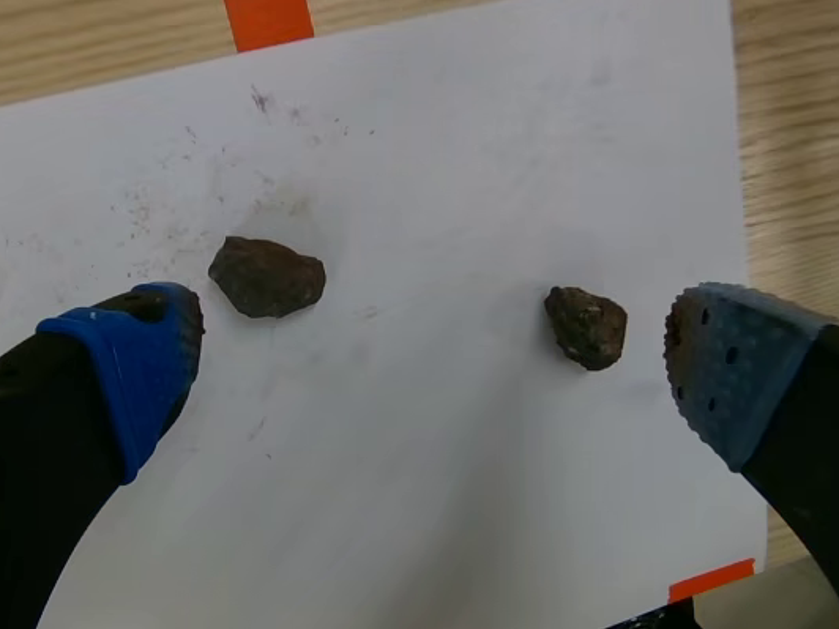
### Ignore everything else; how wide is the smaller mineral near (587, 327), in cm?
2.0 cm.

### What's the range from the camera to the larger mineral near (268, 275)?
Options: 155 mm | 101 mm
155 mm

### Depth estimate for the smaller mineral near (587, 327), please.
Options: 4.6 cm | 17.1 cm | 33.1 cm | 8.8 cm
17.1 cm

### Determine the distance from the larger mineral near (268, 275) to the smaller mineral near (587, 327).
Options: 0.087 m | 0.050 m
0.087 m

